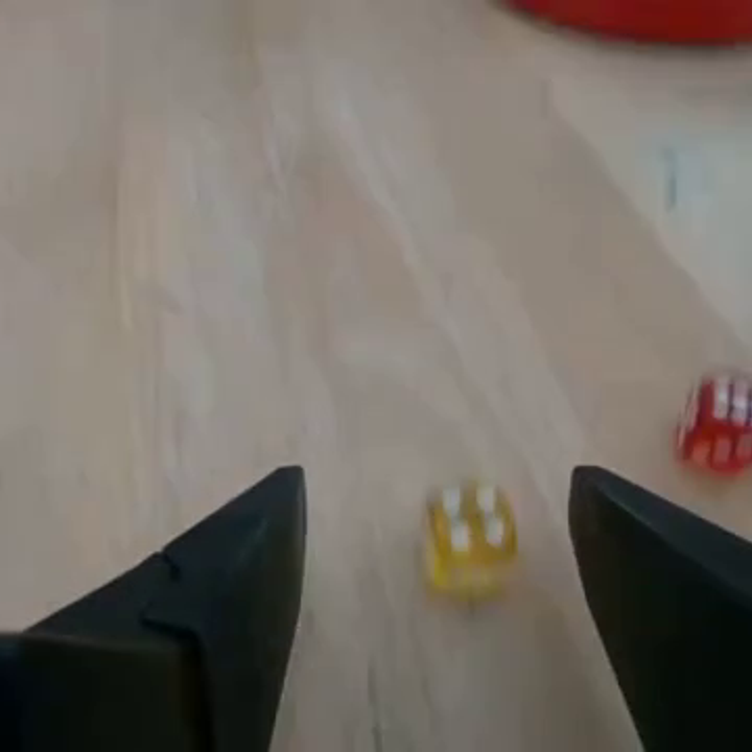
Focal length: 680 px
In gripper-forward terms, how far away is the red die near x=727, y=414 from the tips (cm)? 2
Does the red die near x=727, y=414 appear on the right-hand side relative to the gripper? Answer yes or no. Yes
